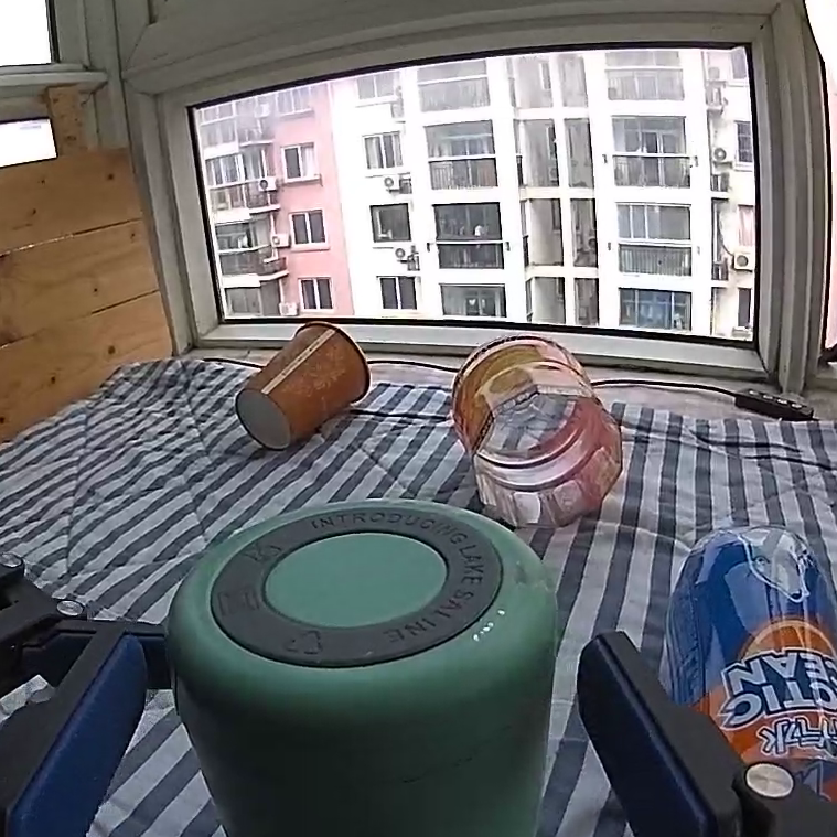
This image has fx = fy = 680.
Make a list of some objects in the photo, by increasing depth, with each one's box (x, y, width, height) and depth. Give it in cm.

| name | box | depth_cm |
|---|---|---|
| clear pink jar | [452, 335, 170, 191] | 33.9 |
| brown paper cup | [235, 322, 136, 128] | 49.0 |

